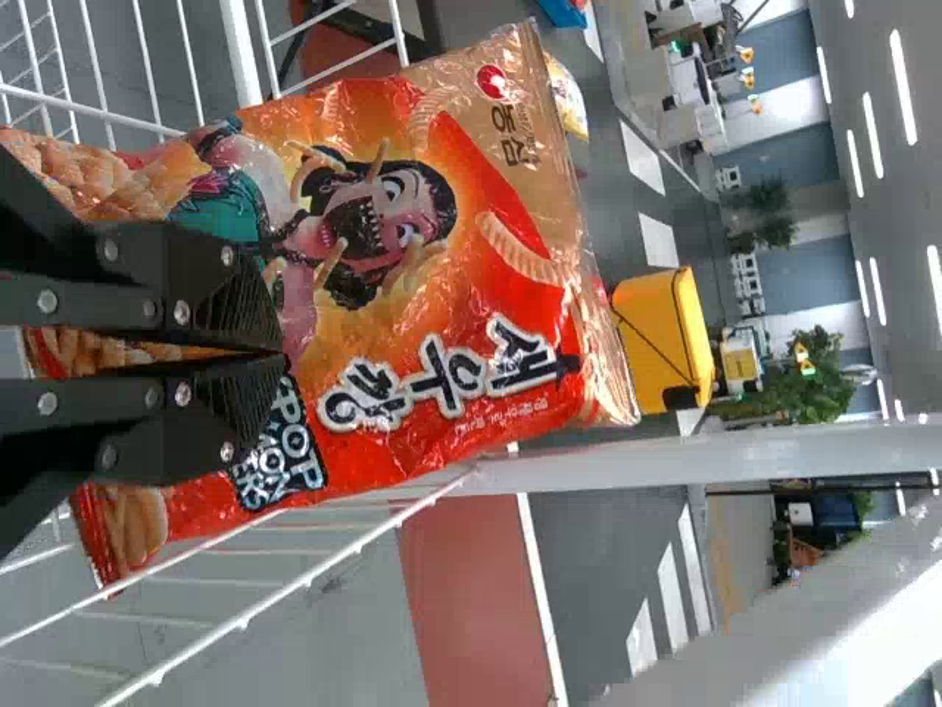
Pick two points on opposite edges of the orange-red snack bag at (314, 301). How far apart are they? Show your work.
Real size: about 14.9 cm
Edges: (256, 108), (371, 488)
Size in the image = sqrt((371 - 256)^2 + (488 - 108)^2) = 397 px
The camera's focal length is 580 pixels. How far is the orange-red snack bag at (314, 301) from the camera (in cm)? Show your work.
Distance from the camera = focal length * real size / size in the image = 580 * 14.9 / 397 = 21.8 cm
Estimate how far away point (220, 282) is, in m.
0.132
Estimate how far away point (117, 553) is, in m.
0.196
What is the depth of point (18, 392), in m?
0.090
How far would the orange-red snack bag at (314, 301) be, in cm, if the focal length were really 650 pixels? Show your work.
Distance from the camera = focal length * real size / size in the image = 650 * 14.9 / 397 = 24.4 cm
